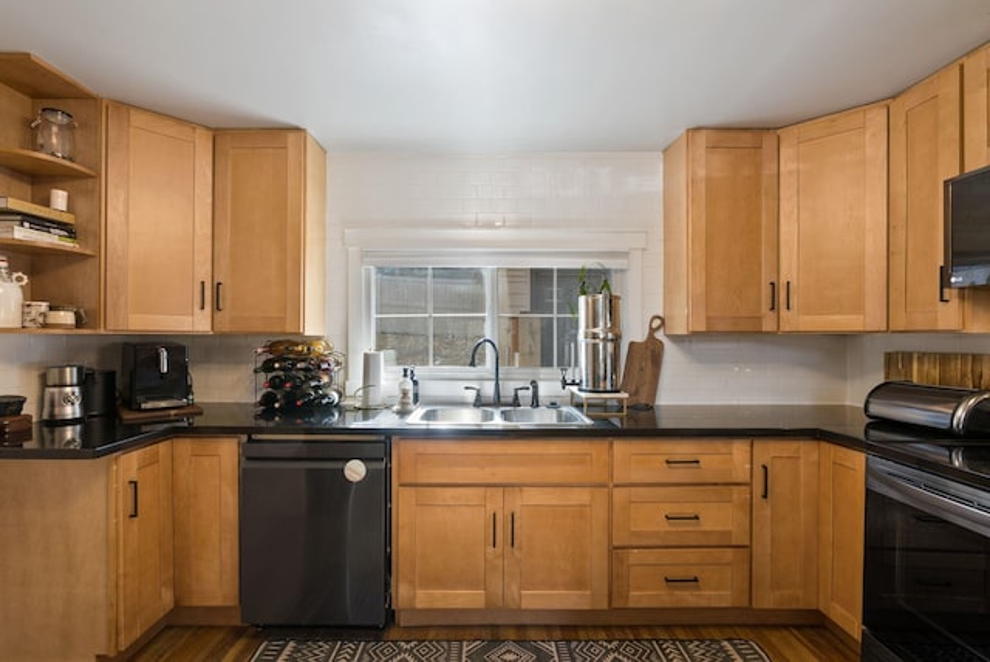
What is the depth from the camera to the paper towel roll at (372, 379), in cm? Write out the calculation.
Opposite edges: (373, 350), (372, 408)
Real span parallel to the image plane ~ 29.3 cm
Span in the image = sqrt((373 - 372)**2 + (408 - 350)**2) = 58 px
Focal length ~ 530 px
Depth = focal length * real span / span in the image = 530 * 29.3 / 58 = 267.7 cm
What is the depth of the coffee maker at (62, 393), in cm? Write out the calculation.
Opposite edges: (62, 365), (62, 422)
Real span parallel to the image plane ~ 23.9 cm
Span in the image = 422 - 365 = 57 px
Depth = focal length * real span / span in the image = 530 * 23.9 / 57 = 222.2 cm
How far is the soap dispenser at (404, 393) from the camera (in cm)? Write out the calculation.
Opposite edges: (405, 367), (405, 413)
Real span parallel to the image plane ~ 22.3 cm
Span in the image = 413 - 367 = 46 px
Depth = focal length * real span / span in the image = 530 * 22.3 / 46 = 256.9 cm
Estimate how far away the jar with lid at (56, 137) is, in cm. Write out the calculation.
Opposite edges: (53, 107), (53, 156)
Real span parallel to the image plane ~ 19.5 cm
Span in the image = 156 - 107 = 49 px
Depth = focal length * real span / span in the image = 530 * 19.5 / 49 = 210.9 cm
